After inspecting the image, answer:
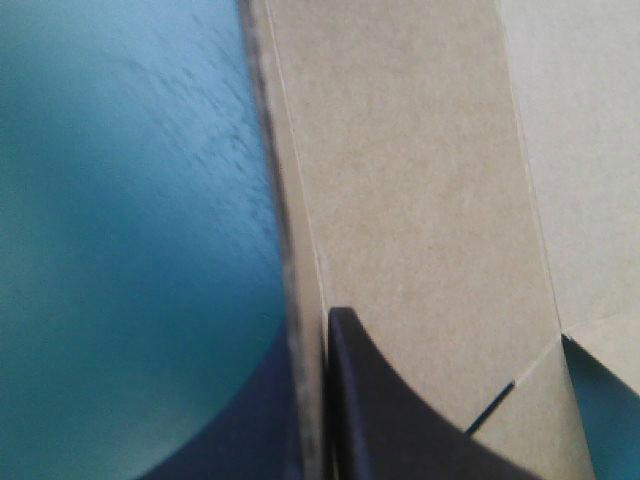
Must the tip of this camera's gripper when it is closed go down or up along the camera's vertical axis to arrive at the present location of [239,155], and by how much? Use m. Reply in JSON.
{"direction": "up", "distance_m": 0.071}

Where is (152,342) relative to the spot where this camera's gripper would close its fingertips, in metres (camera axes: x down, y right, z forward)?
(0.048, -0.104, 0.192)

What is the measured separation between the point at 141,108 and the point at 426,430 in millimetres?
308

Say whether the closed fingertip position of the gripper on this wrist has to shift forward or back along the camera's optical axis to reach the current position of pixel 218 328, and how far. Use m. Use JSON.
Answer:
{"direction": "forward", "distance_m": 0.194}

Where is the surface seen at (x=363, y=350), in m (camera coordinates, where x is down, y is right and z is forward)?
(0.026, 0.009, 0.094)

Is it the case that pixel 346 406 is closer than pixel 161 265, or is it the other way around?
pixel 346 406

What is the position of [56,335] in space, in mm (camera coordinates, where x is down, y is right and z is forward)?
(75, -162, 311)

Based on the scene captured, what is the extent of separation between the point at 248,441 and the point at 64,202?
29.8 cm

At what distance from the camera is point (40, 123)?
32.5 cm

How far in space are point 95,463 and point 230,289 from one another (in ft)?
0.429

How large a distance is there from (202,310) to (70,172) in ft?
0.406

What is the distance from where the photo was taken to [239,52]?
1.106ft

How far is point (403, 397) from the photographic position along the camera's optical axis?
0.079m

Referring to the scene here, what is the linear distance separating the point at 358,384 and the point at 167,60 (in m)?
0.303

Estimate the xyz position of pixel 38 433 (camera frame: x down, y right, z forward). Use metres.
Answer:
(0.133, -0.169, 0.305)

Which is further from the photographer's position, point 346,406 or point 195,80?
point 195,80

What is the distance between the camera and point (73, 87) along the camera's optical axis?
1.076ft

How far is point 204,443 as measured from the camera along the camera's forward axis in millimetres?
67

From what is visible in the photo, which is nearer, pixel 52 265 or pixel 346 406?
pixel 346 406

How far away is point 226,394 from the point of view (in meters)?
0.309

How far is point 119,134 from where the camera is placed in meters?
0.326

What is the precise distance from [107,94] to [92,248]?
10.2cm

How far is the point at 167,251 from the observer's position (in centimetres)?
31.9

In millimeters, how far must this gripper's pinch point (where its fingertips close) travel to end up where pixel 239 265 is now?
205

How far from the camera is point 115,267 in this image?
0.317 m
